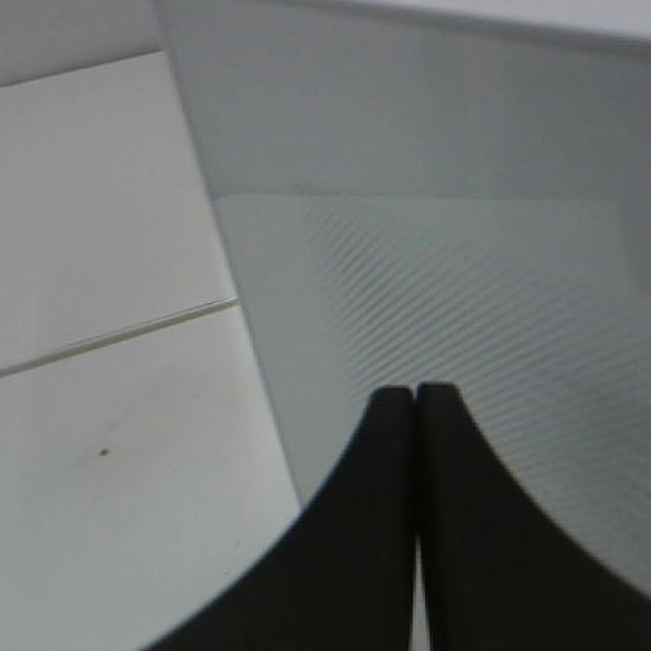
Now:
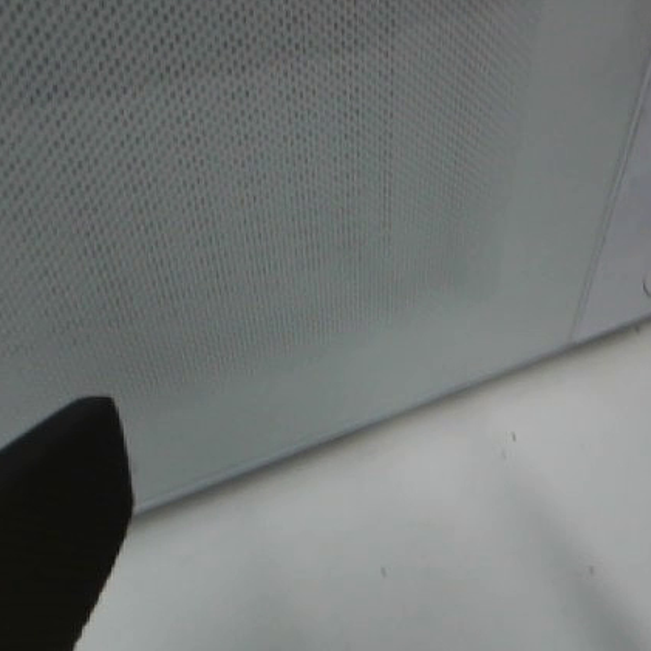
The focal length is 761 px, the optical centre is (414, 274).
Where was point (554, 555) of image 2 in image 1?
out of view
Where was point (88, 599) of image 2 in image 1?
on the gripper
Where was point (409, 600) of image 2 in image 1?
out of view
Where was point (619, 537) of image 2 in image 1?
out of view
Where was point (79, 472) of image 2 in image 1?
on the gripper
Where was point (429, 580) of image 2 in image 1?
out of view
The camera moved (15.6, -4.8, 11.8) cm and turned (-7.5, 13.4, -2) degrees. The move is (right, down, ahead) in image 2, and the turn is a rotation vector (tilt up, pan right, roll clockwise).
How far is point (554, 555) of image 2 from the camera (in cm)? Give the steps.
In image 1: out of view, so can't triangulate
Estimated depth ≈ 25.8 cm
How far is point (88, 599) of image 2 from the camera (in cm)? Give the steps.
In image 1: it moves with the camera, so can't triangulate
Estimated depth ≈ 10.8 cm
